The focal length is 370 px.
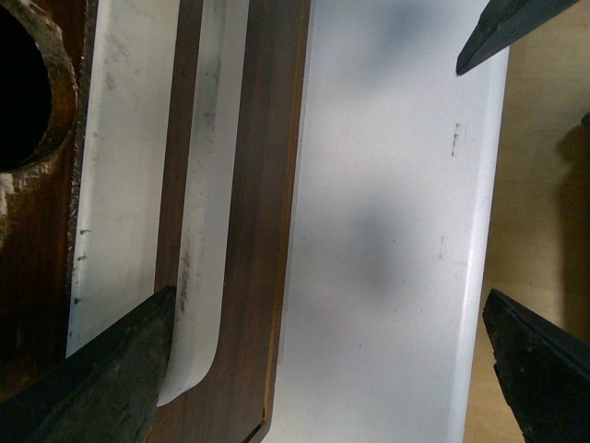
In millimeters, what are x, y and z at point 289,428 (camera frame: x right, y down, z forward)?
(-4, 149, 271)

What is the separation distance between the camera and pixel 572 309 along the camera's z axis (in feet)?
2.744

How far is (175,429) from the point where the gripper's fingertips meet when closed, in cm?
10.9

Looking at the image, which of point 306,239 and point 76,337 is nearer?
point 76,337

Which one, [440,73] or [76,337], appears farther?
[440,73]

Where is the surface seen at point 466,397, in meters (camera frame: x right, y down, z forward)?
(0.108, 0.108, 0.230)

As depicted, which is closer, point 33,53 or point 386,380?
point 33,53

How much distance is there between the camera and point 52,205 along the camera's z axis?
9.1 centimetres

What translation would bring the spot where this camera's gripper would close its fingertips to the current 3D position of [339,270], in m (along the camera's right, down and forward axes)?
(0.021, 0.013, 0.158)

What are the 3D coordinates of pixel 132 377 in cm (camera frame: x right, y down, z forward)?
(-3.4, 3.2, 7.6)

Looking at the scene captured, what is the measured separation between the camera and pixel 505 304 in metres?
0.091

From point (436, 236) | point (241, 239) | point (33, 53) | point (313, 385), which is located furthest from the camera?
point (313, 385)

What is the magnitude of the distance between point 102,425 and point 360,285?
20.3 centimetres

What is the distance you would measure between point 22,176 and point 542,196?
1024 mm

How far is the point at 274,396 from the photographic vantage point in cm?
27.4

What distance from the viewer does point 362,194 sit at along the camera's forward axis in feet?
0.820

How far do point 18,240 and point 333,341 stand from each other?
0.212 m

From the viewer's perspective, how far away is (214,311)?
4.00 inches

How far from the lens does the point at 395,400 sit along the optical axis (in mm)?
245

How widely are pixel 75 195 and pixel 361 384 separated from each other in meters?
0.222

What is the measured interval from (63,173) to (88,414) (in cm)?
5.9

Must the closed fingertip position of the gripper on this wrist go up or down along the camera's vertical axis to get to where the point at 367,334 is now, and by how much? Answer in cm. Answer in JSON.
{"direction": "down", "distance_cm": 5.5}

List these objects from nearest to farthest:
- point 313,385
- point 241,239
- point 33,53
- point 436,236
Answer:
point 33,53 → point 241,239 → point 436,236 → point 313,385

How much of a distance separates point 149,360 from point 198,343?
1.7 centimetres

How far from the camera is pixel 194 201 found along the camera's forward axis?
0.095 m

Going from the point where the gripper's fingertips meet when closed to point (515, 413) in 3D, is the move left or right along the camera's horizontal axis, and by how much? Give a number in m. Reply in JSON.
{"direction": "right", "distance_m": 0.043}

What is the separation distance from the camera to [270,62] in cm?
21.0
